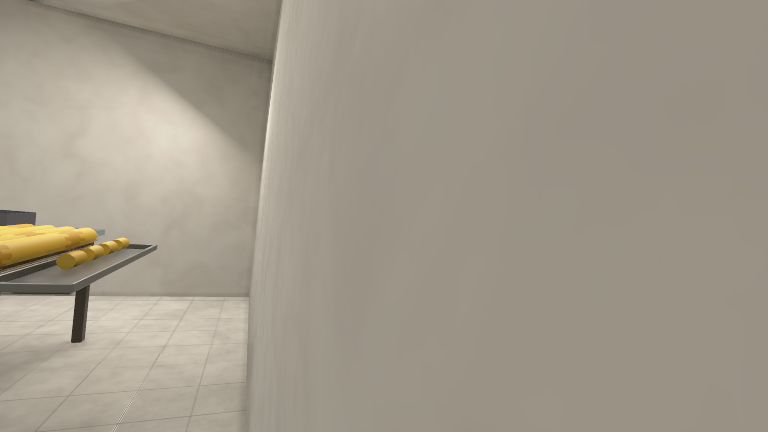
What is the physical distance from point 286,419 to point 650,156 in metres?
0.514

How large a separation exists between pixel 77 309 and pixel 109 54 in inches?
98.35

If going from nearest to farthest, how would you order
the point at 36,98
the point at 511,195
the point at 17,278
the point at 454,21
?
the point at 511,195
the point at 454,21
the point at 17,278
the point at 36,98

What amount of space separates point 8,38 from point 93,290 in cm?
240.1

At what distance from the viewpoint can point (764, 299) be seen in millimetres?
49

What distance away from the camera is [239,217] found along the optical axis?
150.29 inches

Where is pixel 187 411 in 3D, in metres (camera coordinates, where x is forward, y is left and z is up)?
(1.731, 0.996, -0.991)

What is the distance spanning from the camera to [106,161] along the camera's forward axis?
132.35 inches

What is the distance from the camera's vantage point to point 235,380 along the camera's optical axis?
207.4 cm

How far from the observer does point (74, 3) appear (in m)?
3.079

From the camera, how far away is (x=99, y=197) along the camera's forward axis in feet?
11.003

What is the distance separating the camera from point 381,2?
234 millimetres

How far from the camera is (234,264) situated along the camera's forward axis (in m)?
3.819

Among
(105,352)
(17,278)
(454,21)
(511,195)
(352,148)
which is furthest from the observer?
(105,352)

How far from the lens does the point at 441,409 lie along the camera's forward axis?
0.400 feet

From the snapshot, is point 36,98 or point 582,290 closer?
point 582,290

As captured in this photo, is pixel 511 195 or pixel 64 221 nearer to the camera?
pixel 511 195

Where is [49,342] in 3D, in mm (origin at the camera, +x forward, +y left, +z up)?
(2315, 2267, -857)

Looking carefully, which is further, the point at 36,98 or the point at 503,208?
the point at 36,98

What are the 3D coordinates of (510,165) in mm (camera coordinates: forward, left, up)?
(101, -37, 15)

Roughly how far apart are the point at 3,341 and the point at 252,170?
2.322m

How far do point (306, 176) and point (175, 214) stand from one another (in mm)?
3733

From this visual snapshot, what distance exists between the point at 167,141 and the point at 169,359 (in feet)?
7.551
